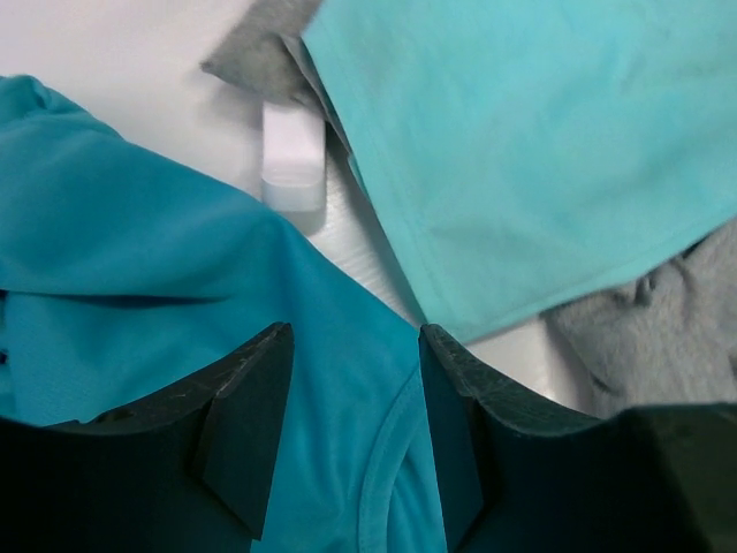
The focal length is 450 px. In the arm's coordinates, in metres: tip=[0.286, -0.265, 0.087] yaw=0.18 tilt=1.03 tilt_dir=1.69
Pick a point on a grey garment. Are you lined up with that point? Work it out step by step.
Grey garment: at (653, 340)
Spot straight below the gripper: (347, 335)
Offset right in the image ≈ 0.141 m
Offset up in the image ≈ -0.003 m
Image right, in the arm's axes = (cos(yaw), sin(yaw)) = (cos(0.18), sin(0.18)) = (0.984, 0.179)
Image up, in the arm's axes = (-sin(yaw), cos(yaw)) = (-0.179, 0.984)
Move = offset right × image right + offset up × image up = 0.141 × (0.984, 0.179) + (-0.003) × (-0.179, 0.984) = (0.139, 0.022) m
New position = tip + move = (0.286, -0.265) + (0.139, 0.022) = (0.425, -0.243) m
Length of the move = √(0.139² + 0.022²) = 0.141 m
Lined up (within 0.02 m)? 0.141 ≥ 0.02, so no
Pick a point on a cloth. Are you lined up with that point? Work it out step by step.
Cloth: at (544, 146)
Spot straight below the gripper: (347, 335)
Offset right in the image ≈ 0.093 m
Offset up in the image ≈ 0.089 m
Image right, in the arm's axes = (cos(yaw), sin(yaw)) = (cos(0.18), sin(0.18)) = (0.984, 0.179)
Image up, in the arm's axes = (-sin(yaw), cos(yaw)) = (-0.179, 0.984)
Move = offset right × image right + offset up × image up = 0.093 × (0.984, 0.179) + 0.089 × (-0.179, 0.984) = (0.076, 0.104) m
New position = tip + move = (0.286, -0.265) + (0.076, 0.104) = (0.362, -0.161) m
Length of the move = √(0.076² + 0.104²) = 0.129 m
Lined up (within 0.02 m)? 0.129 ≥ 0.02, so no
